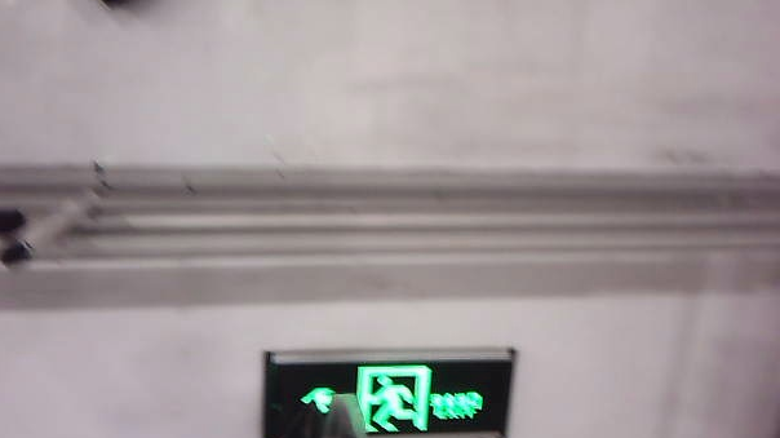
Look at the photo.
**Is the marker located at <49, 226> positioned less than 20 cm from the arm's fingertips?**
No

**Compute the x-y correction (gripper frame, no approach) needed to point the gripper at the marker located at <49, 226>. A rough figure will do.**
Move the gripper 20 cm left and 13 cm down.

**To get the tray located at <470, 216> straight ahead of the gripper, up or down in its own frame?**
For pointing at the tray located at <470, 216>, the required vertical shift in gripper coordinates is down.

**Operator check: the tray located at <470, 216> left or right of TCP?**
Right, I think.

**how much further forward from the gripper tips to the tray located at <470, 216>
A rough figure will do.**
Roughly 34 cm ahead of the tips.

